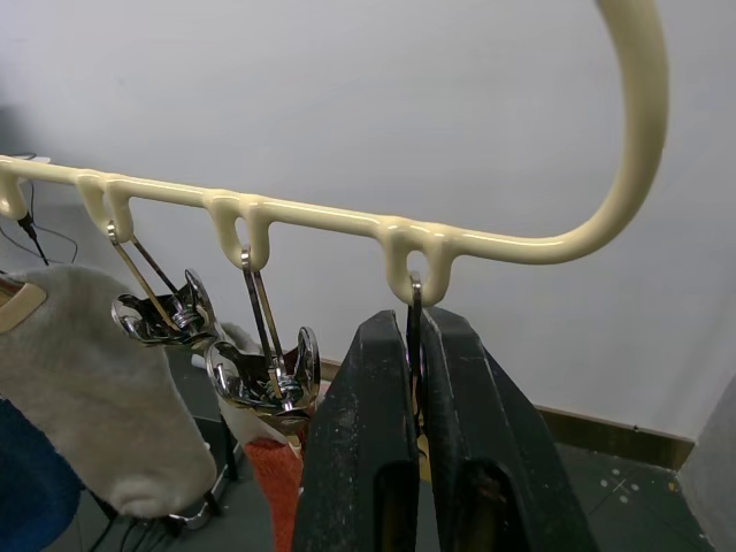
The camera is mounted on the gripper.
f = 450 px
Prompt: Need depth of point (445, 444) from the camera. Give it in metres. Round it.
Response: 0.07 metres.

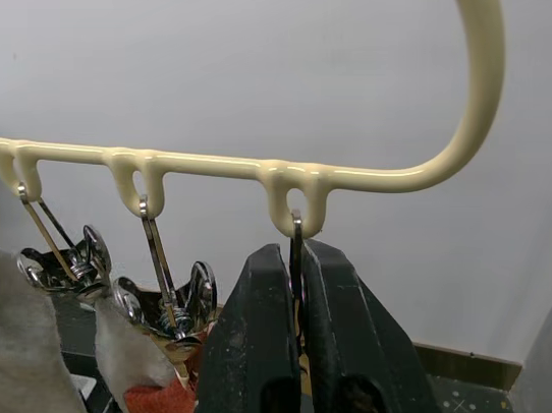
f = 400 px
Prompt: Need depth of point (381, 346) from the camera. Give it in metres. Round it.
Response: 0.07 metres.

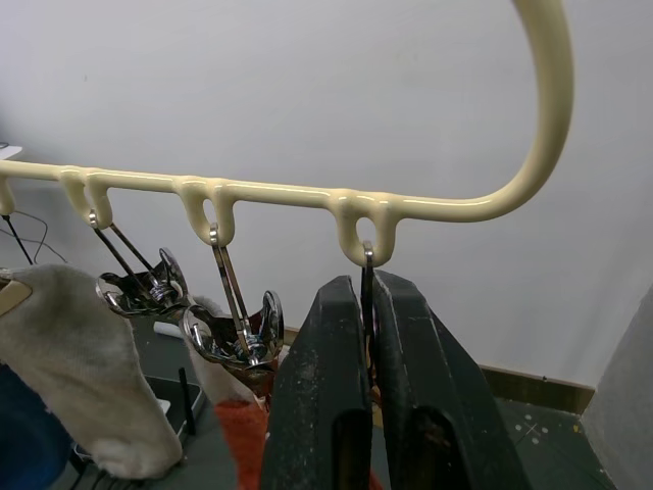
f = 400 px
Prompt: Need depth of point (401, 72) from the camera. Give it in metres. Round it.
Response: 0.73 metres.

